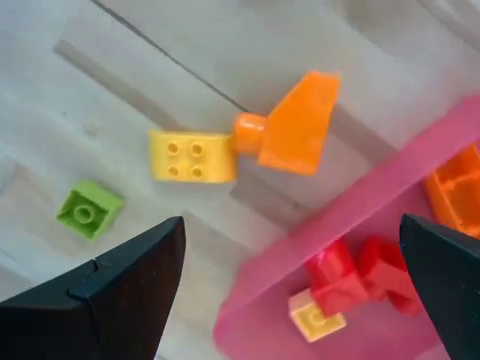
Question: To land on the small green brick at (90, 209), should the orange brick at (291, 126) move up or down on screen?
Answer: Down

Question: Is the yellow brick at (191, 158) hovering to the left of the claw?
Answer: Yes

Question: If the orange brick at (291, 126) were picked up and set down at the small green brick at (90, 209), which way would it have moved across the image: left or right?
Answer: Left

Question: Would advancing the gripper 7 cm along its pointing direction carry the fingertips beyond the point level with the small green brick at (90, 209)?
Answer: No

